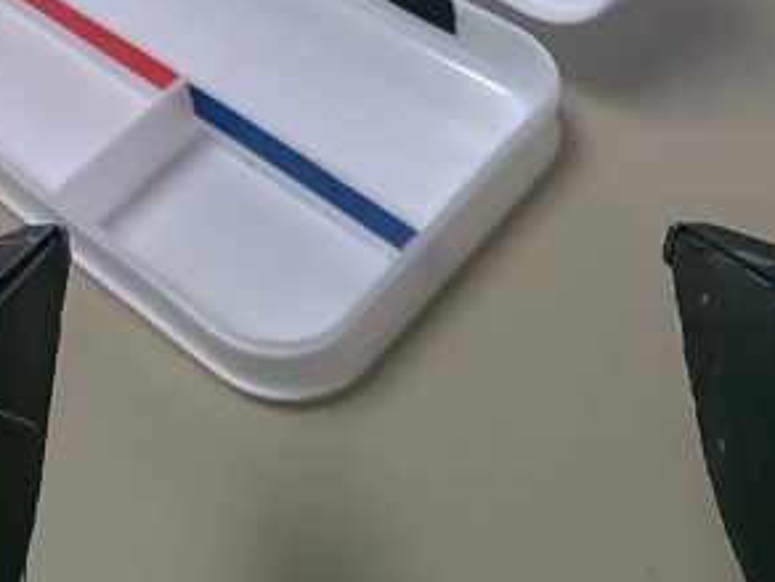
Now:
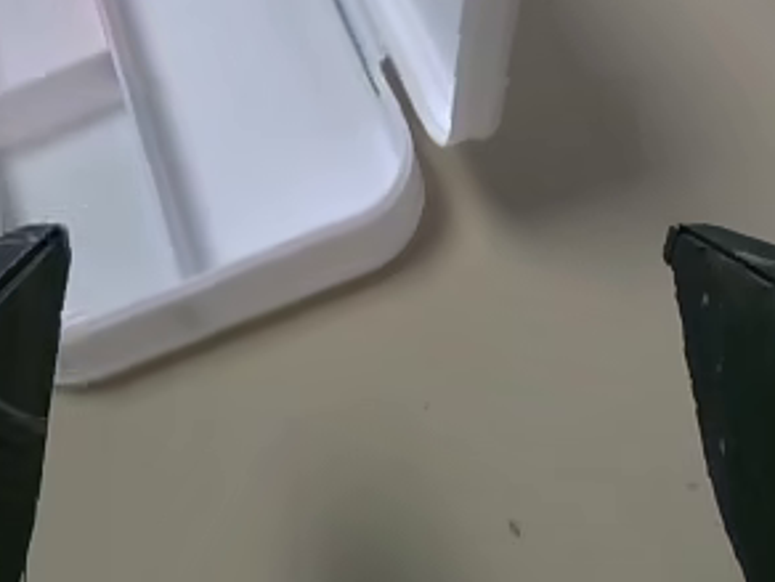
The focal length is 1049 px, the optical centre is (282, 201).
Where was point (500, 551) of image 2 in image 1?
out of view
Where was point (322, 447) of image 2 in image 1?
out of view
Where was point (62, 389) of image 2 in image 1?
out of view
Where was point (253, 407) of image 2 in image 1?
out of view
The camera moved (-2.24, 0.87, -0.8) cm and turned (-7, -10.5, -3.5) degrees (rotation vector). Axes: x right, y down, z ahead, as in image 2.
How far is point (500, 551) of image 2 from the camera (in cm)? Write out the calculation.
Same point in image 1: out of view, so can't triangulate
Depth ≈ 16.2 cm
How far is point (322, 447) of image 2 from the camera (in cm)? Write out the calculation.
Same point in image 1: out of view, so can't triangulate
Depth ≈ 17.7 cm
